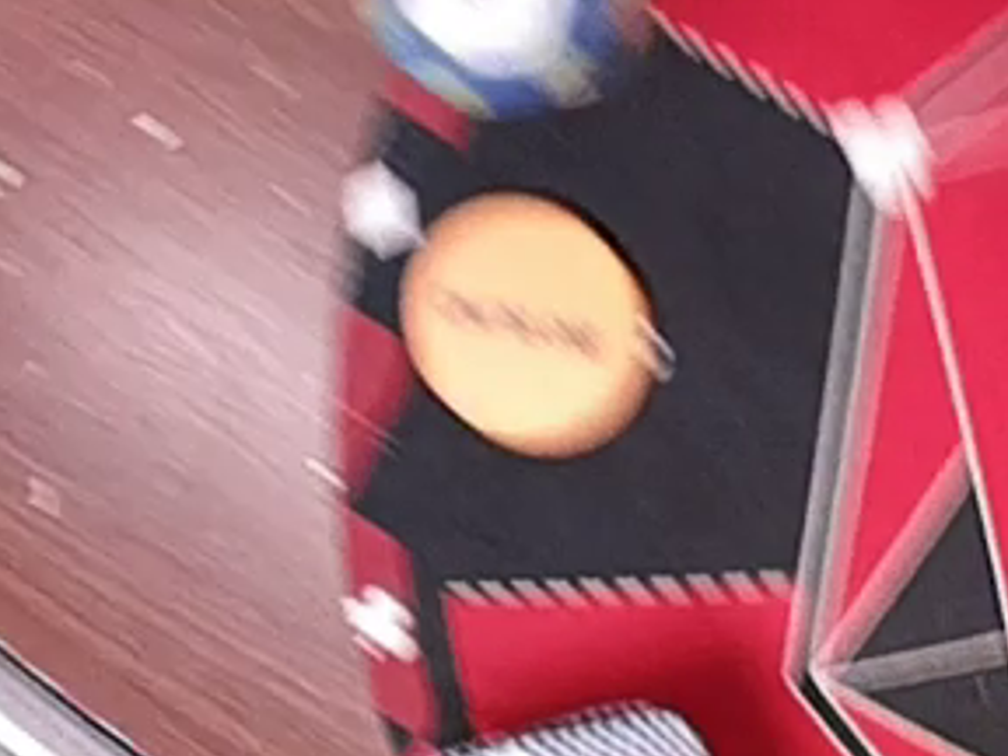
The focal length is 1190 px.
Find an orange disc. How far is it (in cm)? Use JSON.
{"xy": [533, 341], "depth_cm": 23.9}
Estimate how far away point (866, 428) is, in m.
0.232
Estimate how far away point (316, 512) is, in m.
0.261
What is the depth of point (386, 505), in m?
0.254
